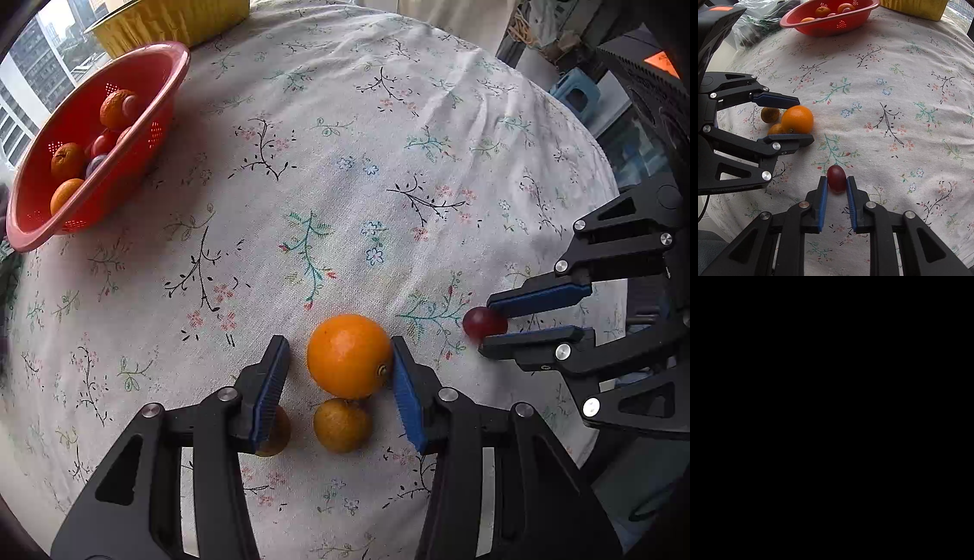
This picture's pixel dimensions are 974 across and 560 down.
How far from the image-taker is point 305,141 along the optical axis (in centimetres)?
15.6

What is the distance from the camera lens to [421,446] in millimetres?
62

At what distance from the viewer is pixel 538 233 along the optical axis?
0.148 metres

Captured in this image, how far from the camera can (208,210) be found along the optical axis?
142mm

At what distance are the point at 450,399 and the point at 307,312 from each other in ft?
0.263

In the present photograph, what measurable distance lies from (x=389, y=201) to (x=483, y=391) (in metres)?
0.124

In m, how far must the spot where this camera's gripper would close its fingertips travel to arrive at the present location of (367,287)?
0.033

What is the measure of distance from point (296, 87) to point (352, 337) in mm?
190

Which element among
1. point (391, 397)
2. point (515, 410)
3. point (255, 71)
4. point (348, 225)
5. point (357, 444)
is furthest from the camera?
point (255, 71)

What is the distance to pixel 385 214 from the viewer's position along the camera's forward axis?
0.476ft

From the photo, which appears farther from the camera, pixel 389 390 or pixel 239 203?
pixel 239 203

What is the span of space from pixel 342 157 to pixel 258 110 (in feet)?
0.256

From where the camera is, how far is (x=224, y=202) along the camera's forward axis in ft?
0.471

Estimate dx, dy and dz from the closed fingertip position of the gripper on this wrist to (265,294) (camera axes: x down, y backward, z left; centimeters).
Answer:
(-2.6, -0.2, 3.6)

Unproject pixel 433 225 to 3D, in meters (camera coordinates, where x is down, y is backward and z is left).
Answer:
(-0.029, -0.147, -0.057)

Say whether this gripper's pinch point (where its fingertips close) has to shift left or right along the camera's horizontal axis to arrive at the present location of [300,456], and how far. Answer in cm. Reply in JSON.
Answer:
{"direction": "left", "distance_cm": 1.8}

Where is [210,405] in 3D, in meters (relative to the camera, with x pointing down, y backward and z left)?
(0.040, -0.068, 0.039)

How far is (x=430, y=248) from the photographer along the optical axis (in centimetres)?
14.2

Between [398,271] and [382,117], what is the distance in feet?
0.383

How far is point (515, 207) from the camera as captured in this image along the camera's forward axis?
15.4 centimetres

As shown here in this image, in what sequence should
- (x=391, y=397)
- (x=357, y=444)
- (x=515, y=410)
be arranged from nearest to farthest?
1. (x=515, y=410)
2. (x=357, y=444)
3. (x=391, y=397)

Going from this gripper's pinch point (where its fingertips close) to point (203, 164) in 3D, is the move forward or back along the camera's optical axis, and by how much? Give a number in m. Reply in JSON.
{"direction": "forward", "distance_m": 0.019}

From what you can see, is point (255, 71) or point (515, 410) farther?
point (255, 71)

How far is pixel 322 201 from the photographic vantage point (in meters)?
0.146

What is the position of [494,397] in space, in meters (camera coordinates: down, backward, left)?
(0.072, -0.125, -0.092)

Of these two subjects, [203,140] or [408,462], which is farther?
[203,140]

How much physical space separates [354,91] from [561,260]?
0.186 metres
